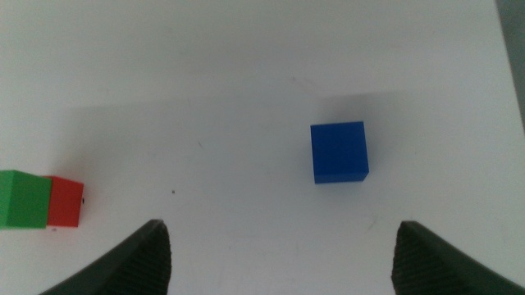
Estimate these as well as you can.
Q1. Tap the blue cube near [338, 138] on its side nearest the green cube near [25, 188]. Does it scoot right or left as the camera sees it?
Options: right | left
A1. right

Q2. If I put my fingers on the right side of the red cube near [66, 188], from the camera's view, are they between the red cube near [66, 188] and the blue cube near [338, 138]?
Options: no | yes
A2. yes

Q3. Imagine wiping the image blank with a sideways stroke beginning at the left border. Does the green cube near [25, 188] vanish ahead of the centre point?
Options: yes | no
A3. yes

